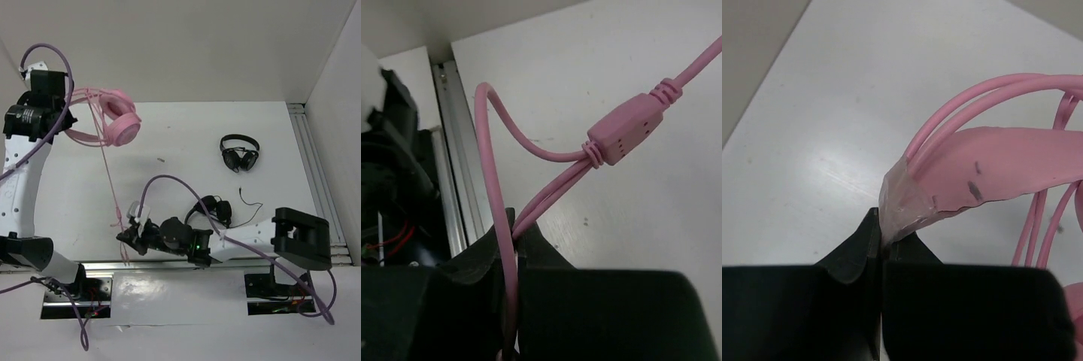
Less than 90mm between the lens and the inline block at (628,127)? No
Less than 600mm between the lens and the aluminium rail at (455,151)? Yes
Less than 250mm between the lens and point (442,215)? No
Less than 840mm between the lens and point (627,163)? Yes
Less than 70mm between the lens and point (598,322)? Yes
